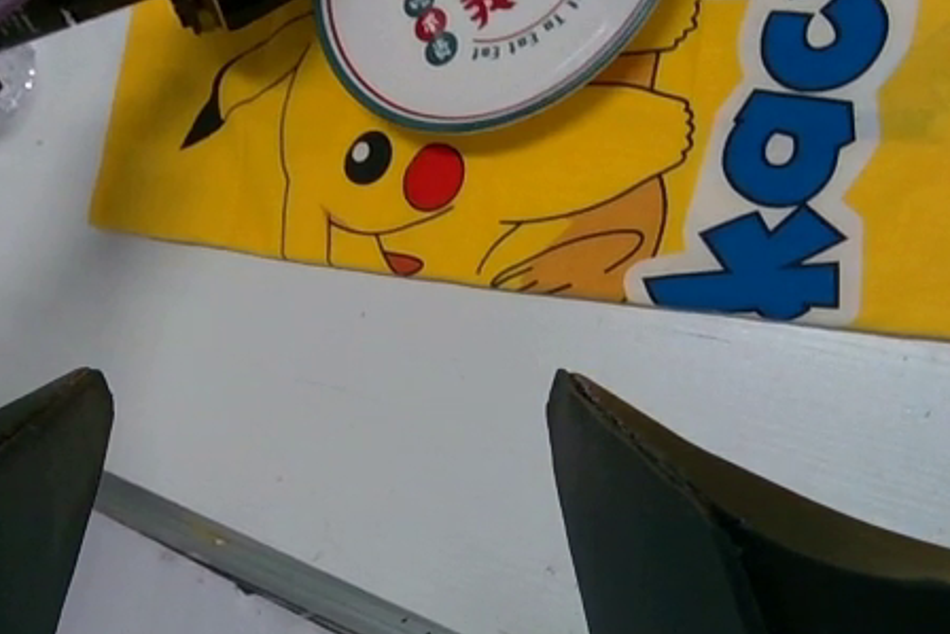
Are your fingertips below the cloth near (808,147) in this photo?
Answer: Yes
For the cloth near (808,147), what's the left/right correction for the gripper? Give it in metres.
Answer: Right: 0.181 m
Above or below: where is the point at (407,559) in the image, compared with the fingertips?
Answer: Below
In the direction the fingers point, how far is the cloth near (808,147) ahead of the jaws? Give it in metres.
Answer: 0.171 m
